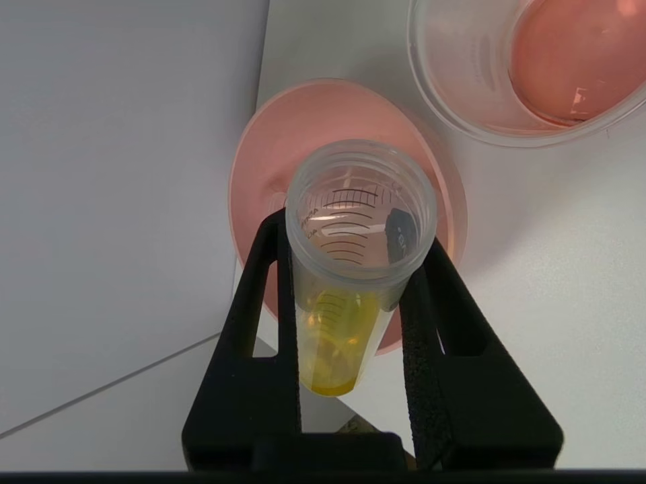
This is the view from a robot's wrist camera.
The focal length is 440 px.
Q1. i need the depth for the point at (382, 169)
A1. Somewhere near 111 mm.

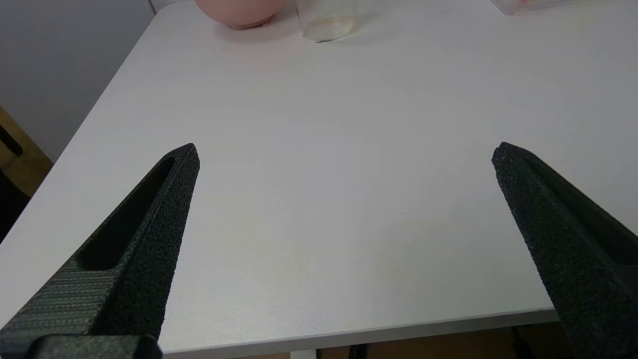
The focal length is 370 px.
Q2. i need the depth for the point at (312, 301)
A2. Somewhere near 229 mm.

